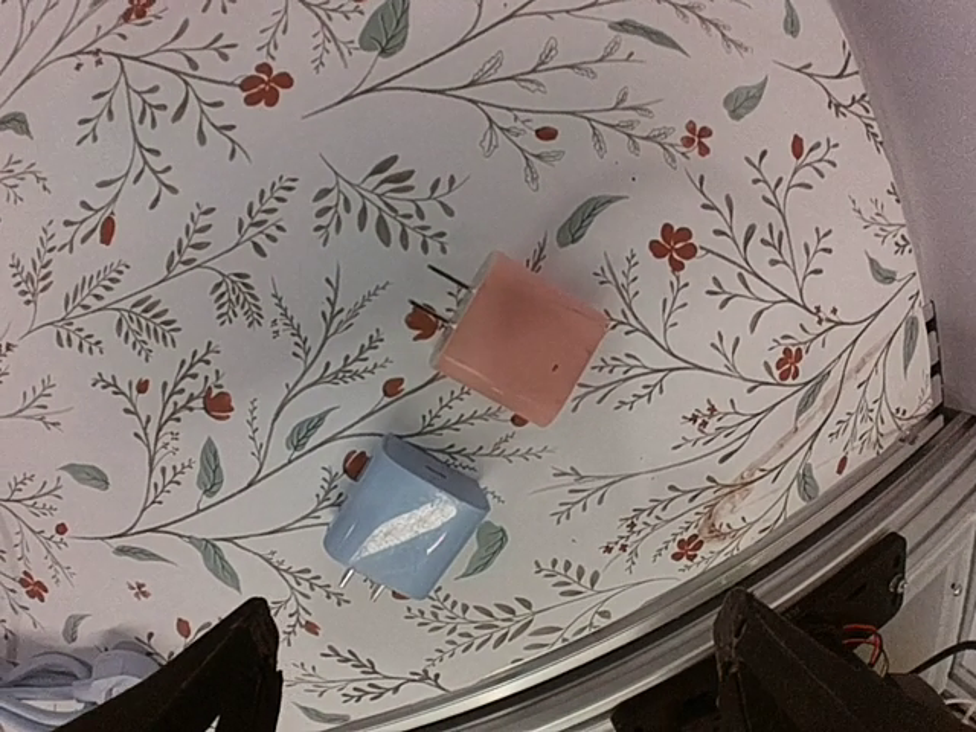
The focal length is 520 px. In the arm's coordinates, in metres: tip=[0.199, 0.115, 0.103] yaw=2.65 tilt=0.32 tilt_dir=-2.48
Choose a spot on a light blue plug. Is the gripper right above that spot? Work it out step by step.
Light blue plug: at (412, 514)
Where the gripper would land: (465, 498)
Error right in the image ≈ -0.017 m
Error up in the image ≈ -0.004 m
Image right, in the arm's axes = (cos(yaw), sin(yaw)) = (cos(2.65), sin(2.65)) = (-0.882, 0.472)
Image up, in the arm's axes = (-sin(yaw), cos(yaw)) = (-0.472, -0.882)
Move = error right × image right + error up × image up = -0.017 × (-0.882, 0.472) + (-0.004) × (-0.472, -0.882) = (0.017, -0.004) m
New position = tip + move = (0.199, 0.115) + (0.017, -0.004) = (0.216, 0.111) m
Distance to move = √(0.017² + (-0.004)²) = 0.017 m
Lined up (within 0.02 m)? 0.017 < 0.02, so yes
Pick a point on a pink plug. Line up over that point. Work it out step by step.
Pink plug: at (520, 343)
Where the gripper would land: (465, 498)
Error right in the image ≈ 0.018 m
Error up in the image ≈ 0.048 m
Image right, in the arm's axes = (cos(yaw), sin(yaw)) = (cos(2.65), sin(2.65)) = (-0.882, 0.472)
Image up, in the arm's axes = (-sin(yaw), cos(yaw)) = (-0.472, -0.882)
Move = error right × image right + error up × image up = 0.018 × (-0.882, 0.472) + 0.048 × (-0.472, -0.882) = (-0.039, -0.034) m
New position = tip + move = (0.199, 0.115) + (-0.039, -0.034) = (0.160, 0.081) m
Distance to move = √((-0.039)² + (-0.034)²) = 0.052 m
Lined up to begin with (within 0.02 m)? 0.052 ≥ 0.02, so no
